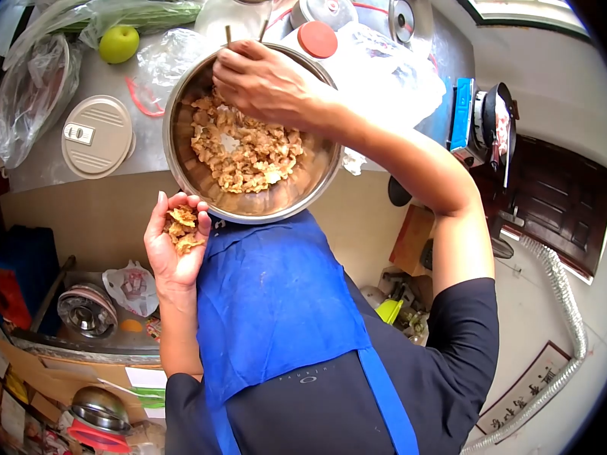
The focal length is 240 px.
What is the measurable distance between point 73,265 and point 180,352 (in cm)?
127.4

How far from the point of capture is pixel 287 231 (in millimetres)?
425

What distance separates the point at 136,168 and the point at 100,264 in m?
1.009

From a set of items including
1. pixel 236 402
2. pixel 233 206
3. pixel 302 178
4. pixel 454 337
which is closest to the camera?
pixel 236 402

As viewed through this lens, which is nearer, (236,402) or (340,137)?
(236,402)

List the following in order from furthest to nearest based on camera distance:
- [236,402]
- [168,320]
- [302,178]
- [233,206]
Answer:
1. [302,178]
2. [233,206]
3. [168,320]
4. [236,402]

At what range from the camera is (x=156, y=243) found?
26.7cm

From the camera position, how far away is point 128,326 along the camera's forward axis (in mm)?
1006

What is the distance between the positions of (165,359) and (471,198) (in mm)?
567

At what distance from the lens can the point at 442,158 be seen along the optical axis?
259mm

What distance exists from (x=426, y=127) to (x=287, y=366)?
86.7 cm

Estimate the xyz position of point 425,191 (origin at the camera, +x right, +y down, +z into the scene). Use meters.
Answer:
(0.164, -0.047, 0.282)

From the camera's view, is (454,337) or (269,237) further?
(269,237)

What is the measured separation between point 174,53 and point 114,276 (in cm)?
104.4

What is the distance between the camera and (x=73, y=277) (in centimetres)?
86.8

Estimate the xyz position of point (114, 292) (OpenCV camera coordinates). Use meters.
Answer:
(-0.867, 0.313, 0.795)

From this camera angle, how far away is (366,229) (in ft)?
6.382

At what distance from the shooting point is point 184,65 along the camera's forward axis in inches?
12.32

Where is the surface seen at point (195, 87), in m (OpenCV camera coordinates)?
(-0.198, -0.265, 0.349)

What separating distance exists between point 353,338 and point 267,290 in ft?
0.405

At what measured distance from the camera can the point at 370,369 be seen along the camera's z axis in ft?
0.673

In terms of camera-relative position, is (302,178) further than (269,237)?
Yes

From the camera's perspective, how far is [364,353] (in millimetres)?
223
